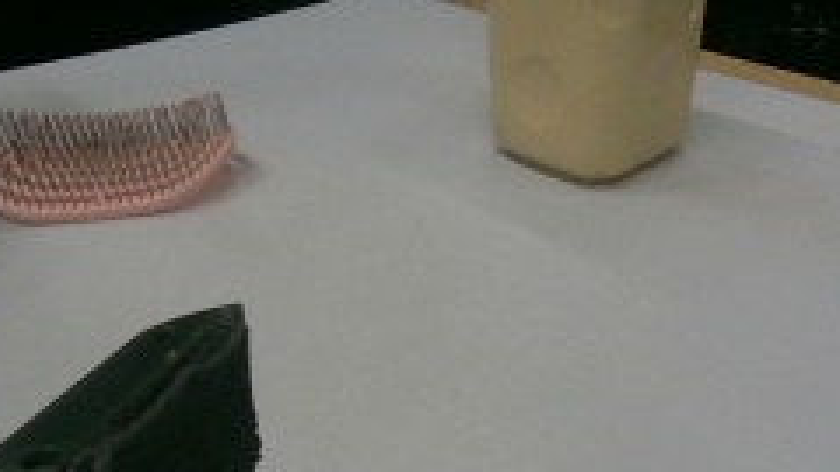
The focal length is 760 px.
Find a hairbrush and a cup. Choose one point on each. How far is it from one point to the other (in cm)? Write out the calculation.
Hairbrush: at (92, 162), depth ~ 35.9 cm
Cup: at (596, 43), depth ~ 31.9 cm
Difference across the image ~ 23.7 cm
Depth difference = 35.9 - 31.9 = 4.0 cm
Straight-line distance = sqrt(difference across the image**2 + depth difference**2) = sqrt(23.7**2 + 4.0**2) = 24.0 cm
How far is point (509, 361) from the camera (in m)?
0.26
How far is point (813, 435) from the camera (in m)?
0.23
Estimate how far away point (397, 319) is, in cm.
27.7
